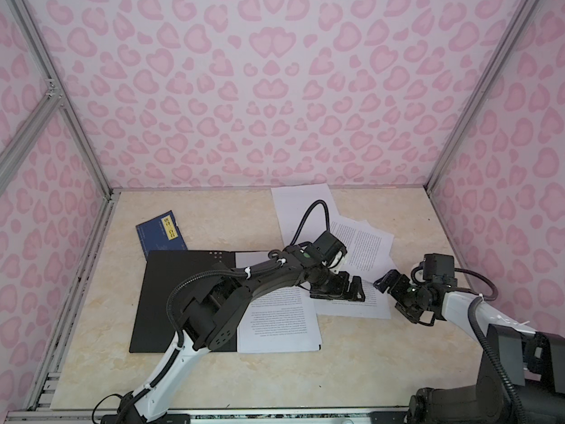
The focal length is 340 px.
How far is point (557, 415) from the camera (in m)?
0.42
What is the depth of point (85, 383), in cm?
82.3
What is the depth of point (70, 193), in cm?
105.5
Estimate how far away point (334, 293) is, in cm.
83.7
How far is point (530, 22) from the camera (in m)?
0.81
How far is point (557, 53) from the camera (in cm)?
75.5
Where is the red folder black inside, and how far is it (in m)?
(163, 264), 1.042 m
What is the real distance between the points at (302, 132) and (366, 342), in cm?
64.8
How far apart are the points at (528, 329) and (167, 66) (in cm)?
96.1
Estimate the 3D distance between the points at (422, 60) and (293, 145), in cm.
42.7
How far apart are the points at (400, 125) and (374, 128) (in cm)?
8.0
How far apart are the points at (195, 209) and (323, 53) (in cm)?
62.9
